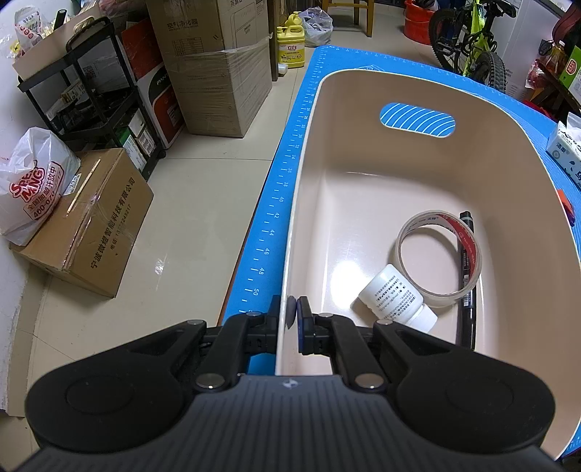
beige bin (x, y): (x=410, y=91)
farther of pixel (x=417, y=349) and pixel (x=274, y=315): Pixel (x=274, y=315)
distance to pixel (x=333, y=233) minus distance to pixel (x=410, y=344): 18.0 centimeters
